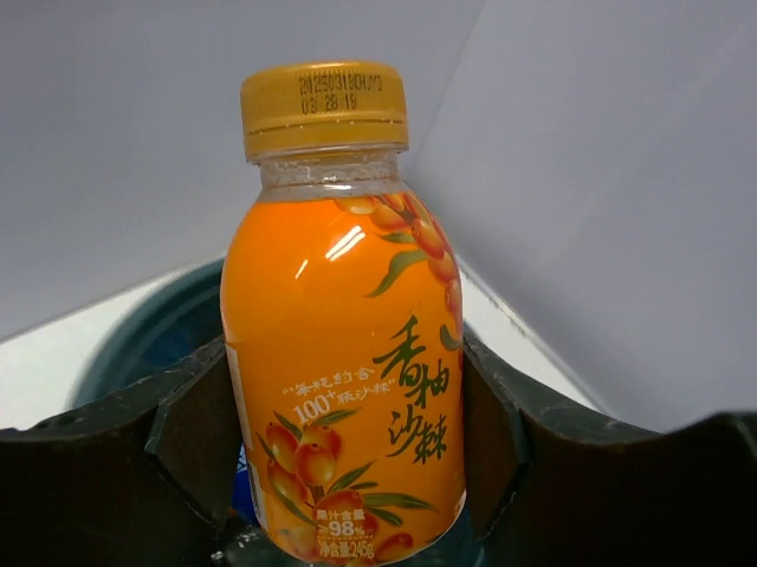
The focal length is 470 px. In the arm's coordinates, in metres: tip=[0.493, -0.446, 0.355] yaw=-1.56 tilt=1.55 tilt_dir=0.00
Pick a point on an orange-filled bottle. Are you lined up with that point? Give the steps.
Orange-filled bottle: at (343, 312)
Going straight down, the gripper lands at: (352, 340)
Gap right in the picture ~ -0.013 m
Gap up in the picture ~ -0.023 m (measured parallel to the ground, though from here the point appears above the landing spot)
Picture right, in the arm's axes = (cos(yaw), sin(yaw)) = (cos(-1.56), sin(-1.56)) = (0.011, -1.000)
Picture up, in the arm's axes = (-sin(yaw), cos(yaw)) = (1.000, 0.011)
Move = gap right * picture right + gap up * picture up = -0.013 * (0.011, -1.000) + (-0.023) * (1.000, 0.011) = (-0.023, 0.013) m
New position = tip + move = (0.493, -0.446) + (-0.023, 0.013) = (0.470, -0.433) m
Distance to move = sqrt((-0.023)**2 + 0.013**2) = 0.026 m
Lined up (within 0.02 m)? 0.026 >= 0.02, so no
